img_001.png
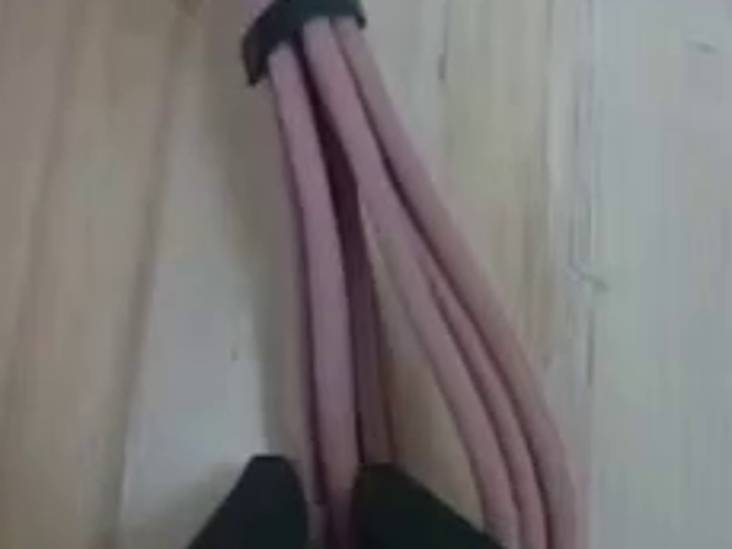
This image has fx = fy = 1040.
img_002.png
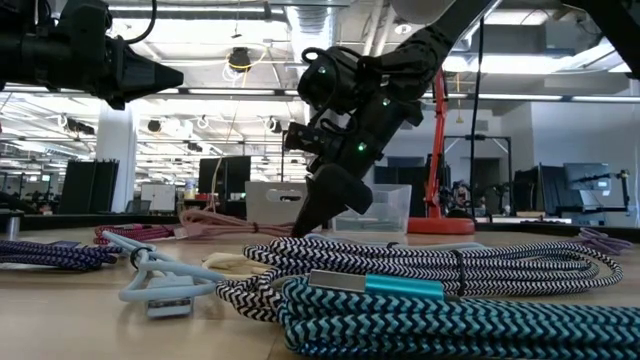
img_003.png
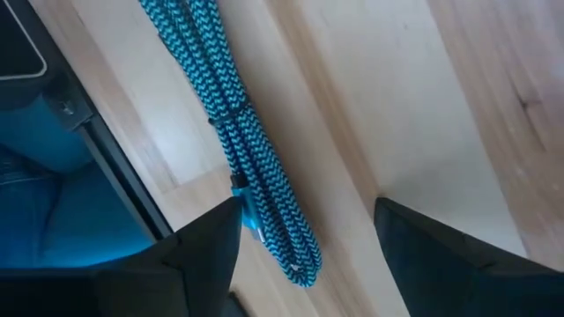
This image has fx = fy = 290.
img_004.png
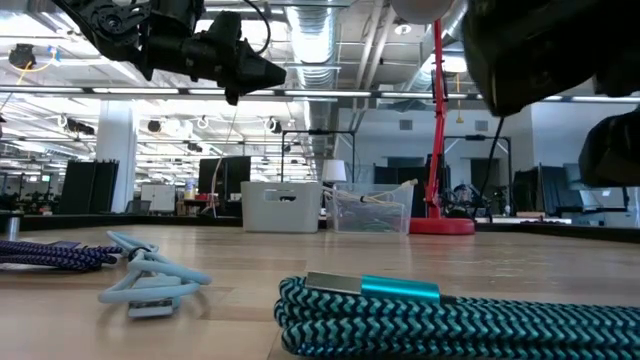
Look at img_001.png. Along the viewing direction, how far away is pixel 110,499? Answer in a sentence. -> From where the picture was taken, pixel 110,499 is about 3.9 inches away.
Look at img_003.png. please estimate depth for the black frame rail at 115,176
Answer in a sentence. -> The photo places the black frame rail at 115,176 at a depth of 5.5 inches.
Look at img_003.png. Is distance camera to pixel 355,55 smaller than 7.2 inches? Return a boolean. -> true
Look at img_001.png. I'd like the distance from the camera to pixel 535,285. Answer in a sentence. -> From the lens, pixel 535,285 is about 4.8 inches away.
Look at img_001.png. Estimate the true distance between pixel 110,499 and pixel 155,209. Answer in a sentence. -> The straight-line distance between pixel 110,499 and pixel 155,209 is 1.2 inches.
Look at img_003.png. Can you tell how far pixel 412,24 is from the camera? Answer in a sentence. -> Seen from the camera, pixel 412,24 lies at a depth of 3.2 inches.
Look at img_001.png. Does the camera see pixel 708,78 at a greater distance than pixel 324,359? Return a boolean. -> true
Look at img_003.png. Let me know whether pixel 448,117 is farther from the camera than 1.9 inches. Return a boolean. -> true
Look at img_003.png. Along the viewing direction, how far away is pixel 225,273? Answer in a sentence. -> Pixel 225,273 has a depth from the camera of 3.4 inches.
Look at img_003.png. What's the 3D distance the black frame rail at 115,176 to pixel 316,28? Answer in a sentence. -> Going straight from the black frame rail at 115,176 to pixel 316,28 covers 4.6 inches.
